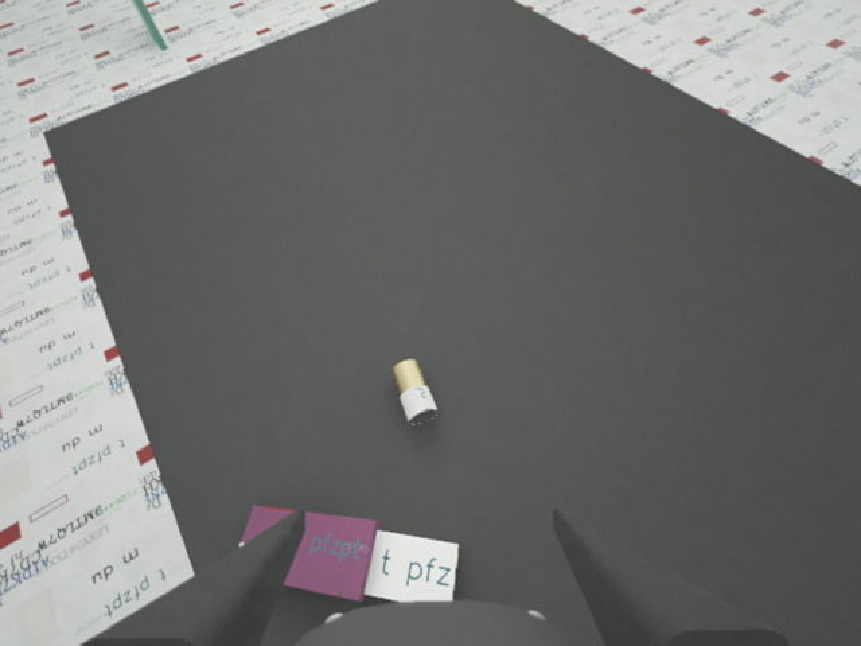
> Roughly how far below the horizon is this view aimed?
58°
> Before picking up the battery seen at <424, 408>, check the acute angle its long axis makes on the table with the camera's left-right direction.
70°
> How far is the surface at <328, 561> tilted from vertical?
71°
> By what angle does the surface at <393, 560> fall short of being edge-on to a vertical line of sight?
90°
